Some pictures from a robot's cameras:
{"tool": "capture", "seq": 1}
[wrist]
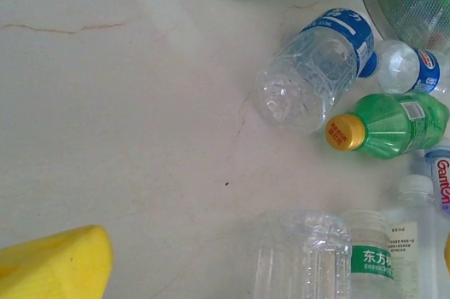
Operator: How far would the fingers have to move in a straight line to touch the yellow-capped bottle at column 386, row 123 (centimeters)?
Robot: 21.4 centimetres
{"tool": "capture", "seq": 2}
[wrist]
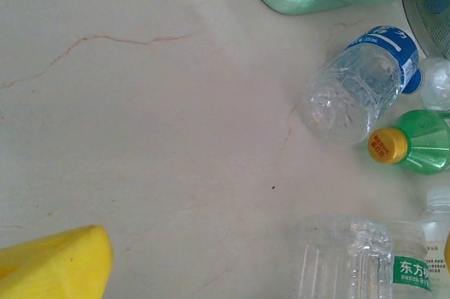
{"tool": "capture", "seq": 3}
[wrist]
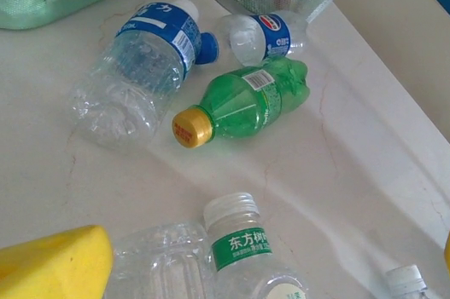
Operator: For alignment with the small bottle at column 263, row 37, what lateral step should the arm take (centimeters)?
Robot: left: 1.3 centimetres
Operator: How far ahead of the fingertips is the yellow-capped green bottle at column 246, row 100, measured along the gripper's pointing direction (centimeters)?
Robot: 19.0 centimetres
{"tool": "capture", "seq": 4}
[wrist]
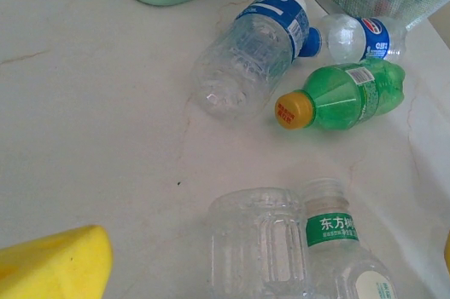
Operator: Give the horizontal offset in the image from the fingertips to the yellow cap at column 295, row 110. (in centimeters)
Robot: right: 1.5 centimetres
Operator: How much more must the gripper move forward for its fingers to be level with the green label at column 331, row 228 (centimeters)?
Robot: 10.3 centimetres
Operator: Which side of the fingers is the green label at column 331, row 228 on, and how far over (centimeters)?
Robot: right: 3.8 centimetres
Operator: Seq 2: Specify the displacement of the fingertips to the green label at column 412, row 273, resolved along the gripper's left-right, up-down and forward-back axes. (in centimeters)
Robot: right: 9.6 centimetres; down: 12.7 centimetres; forward: 9.4 centimetres
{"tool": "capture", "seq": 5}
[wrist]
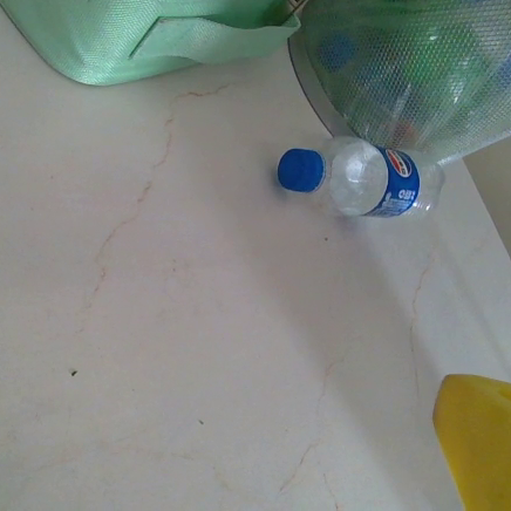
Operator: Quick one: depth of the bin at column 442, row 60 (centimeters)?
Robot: 34.2 centimetres
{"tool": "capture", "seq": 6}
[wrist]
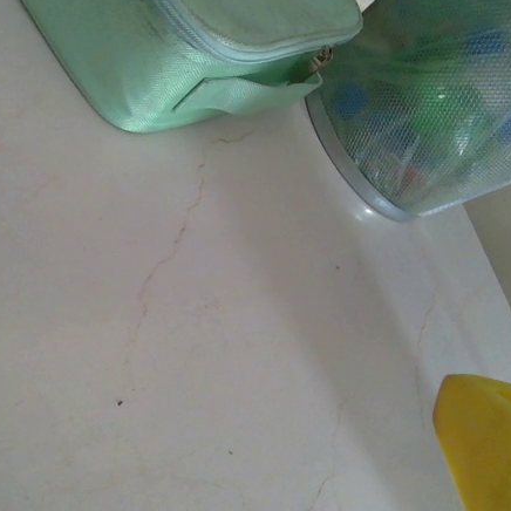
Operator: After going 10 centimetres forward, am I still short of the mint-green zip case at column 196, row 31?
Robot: yes
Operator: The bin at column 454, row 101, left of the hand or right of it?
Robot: right
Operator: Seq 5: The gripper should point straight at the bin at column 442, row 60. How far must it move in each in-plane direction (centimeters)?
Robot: right: 18.0 centimetres; up: 3.8 centimetres
